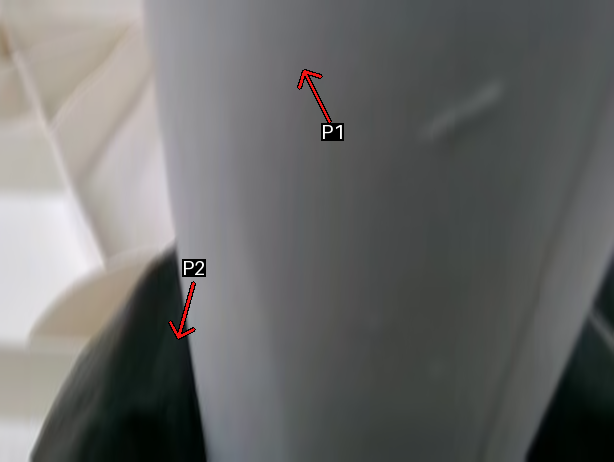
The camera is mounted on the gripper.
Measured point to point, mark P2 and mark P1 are 34 mm apart.
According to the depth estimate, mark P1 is 45 mm from the camera.
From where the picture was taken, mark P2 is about 62 mm away.
